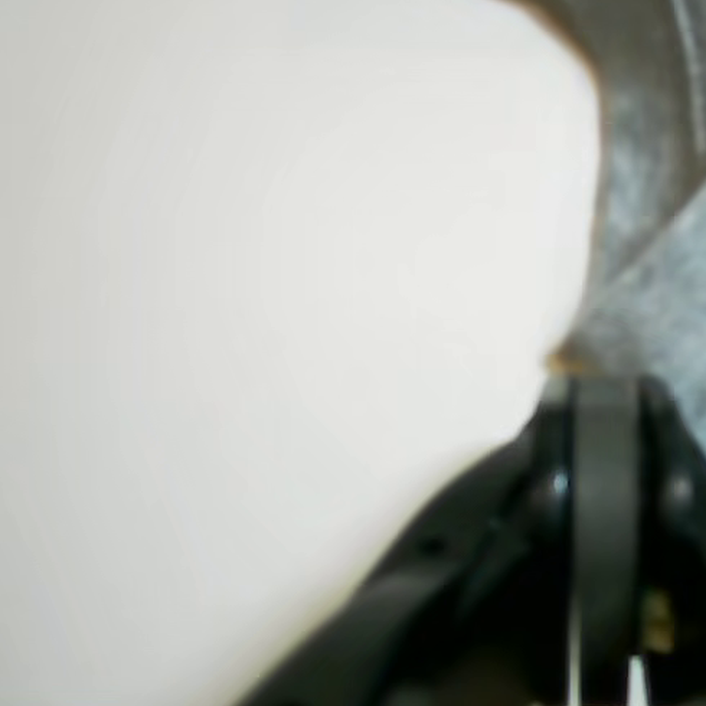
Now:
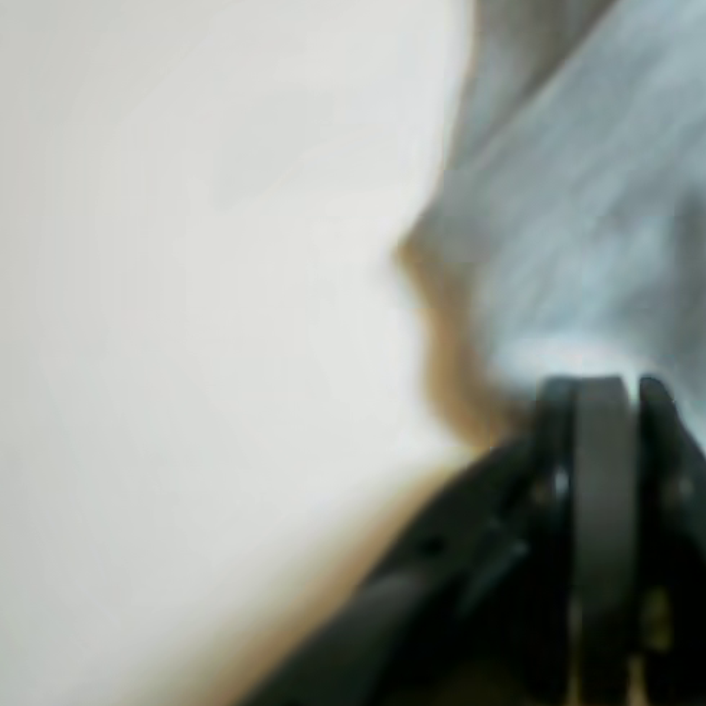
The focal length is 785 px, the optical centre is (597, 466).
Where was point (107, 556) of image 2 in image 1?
hidden
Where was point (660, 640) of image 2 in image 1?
on the gripper
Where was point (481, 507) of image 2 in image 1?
on the gripper
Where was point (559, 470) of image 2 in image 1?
on the gripper
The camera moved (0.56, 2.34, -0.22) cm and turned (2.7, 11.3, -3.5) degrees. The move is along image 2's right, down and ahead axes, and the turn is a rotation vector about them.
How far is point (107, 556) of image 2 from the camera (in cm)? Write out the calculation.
Match in image 1: hidden, so can't triangulate
Depth by eye ≈ 13.1 cm
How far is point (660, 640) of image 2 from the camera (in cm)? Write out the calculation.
Match in image 1: it moves with the camera, so can't triangulate
Depth by eye ≈ 10.0 cm
